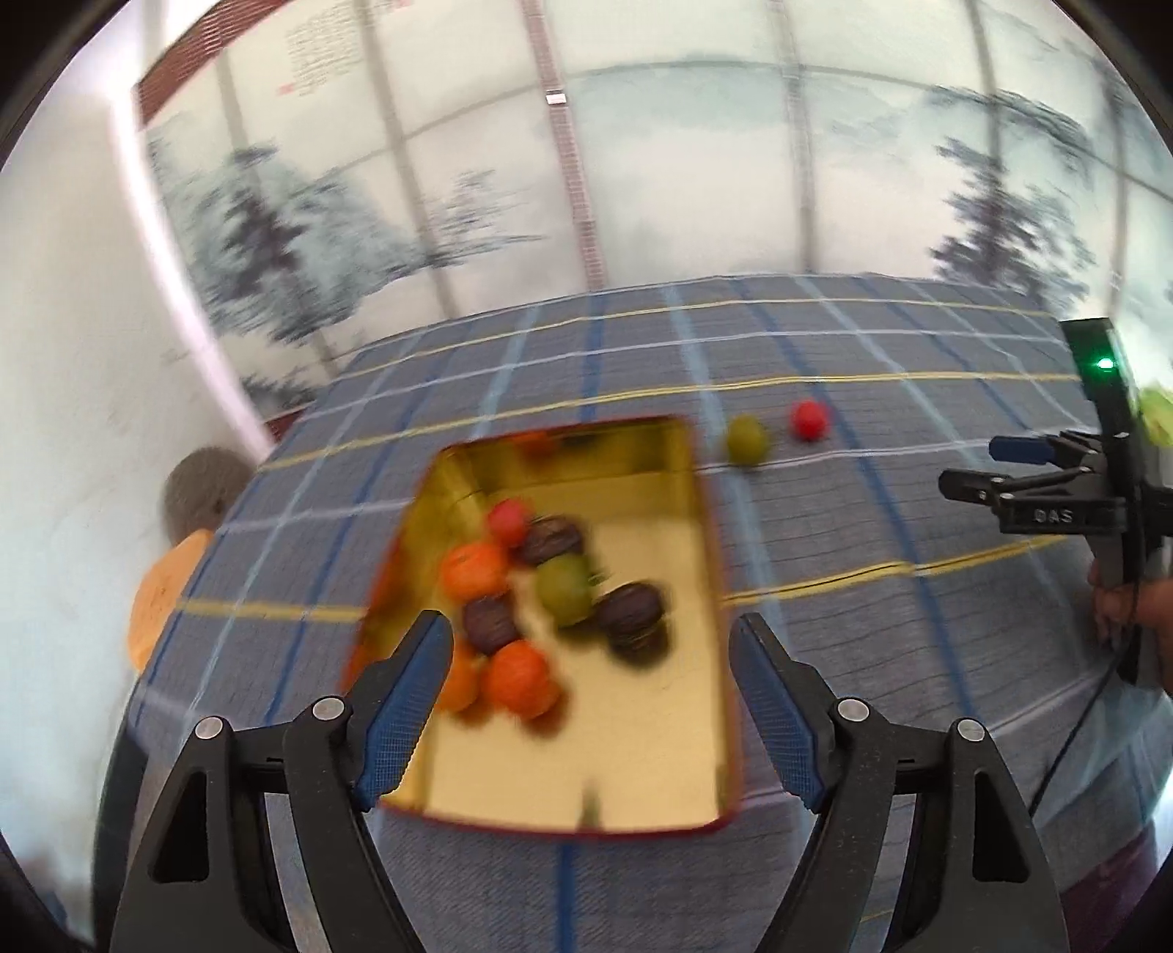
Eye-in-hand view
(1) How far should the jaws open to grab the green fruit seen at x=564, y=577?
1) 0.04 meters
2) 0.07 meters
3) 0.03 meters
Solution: 3)
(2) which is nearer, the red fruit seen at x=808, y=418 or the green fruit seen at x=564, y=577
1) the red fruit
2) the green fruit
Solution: 2)
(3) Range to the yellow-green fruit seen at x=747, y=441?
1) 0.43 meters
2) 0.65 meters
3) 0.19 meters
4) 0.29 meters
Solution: 4)
